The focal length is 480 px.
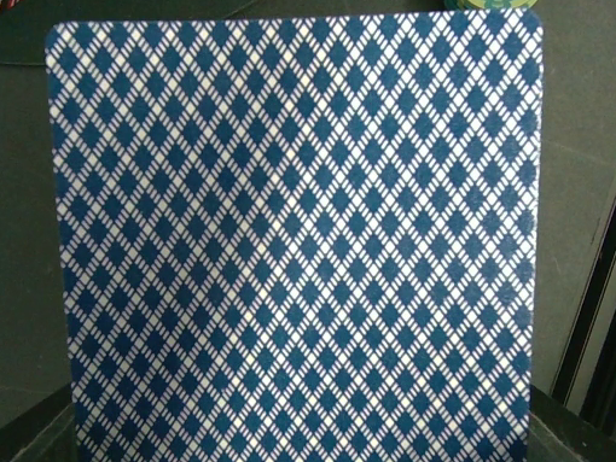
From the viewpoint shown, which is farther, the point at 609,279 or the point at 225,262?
the point at 609,279

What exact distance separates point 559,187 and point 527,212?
0.20m

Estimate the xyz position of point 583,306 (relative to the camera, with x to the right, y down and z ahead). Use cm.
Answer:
(13.8, 3.8, 24.0)

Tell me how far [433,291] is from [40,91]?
26.4 cm

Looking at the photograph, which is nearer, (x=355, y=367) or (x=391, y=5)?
(x=355, y=367)

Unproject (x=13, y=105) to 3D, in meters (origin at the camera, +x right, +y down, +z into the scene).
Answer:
(-0.163, -0.070, 0.254)

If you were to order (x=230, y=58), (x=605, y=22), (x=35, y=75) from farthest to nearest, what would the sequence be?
(x=35, y=75), (x=605, y=22), (x=230, y=58)

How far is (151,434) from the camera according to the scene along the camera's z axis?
2.60 inches

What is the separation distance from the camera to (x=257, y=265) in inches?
2.43

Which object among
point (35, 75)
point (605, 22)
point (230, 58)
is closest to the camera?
point (230, 58)

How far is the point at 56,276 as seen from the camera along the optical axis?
25.9 centimetres

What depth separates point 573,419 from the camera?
67mm

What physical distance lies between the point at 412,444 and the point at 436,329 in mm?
17

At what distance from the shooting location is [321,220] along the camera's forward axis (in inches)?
2.40

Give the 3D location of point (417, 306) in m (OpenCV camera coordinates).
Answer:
(0.014, 0.010, 0.063)

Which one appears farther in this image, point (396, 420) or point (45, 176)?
point (45, 176)

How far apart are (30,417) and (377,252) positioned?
0.05 m

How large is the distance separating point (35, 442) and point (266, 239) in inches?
1.51

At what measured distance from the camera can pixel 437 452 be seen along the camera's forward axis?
0.221ft

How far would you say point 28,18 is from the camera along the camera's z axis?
0.25 meters

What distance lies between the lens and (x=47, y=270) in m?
0.26

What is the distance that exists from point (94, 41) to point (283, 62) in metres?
0.02

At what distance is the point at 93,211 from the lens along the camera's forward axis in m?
0.06
